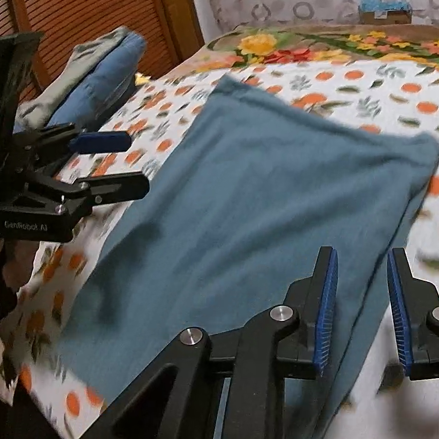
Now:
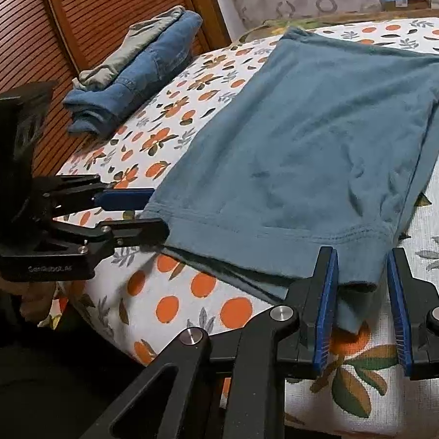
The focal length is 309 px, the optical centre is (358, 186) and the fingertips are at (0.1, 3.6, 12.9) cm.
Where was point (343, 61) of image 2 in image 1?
[276, 142]
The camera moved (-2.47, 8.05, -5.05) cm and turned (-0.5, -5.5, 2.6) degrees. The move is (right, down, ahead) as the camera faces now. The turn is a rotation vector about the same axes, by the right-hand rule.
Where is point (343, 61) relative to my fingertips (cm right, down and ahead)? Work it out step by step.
In image 1: (276, 142)
Lens distortion: too large to triangulate
Estimated depth ≈ 26.2 cm
Right of the camera ≈ -1.4 cm
Down from the camera ≈ -11.3 cm
Offset = (right, down, depth) - fingertips = (-1.4, -11.3, 26.2) - (0.1, 3.6, 12.9) = (-1.5, -14.9, 13.3) cm
Would the fingertips close on that exact spot? no
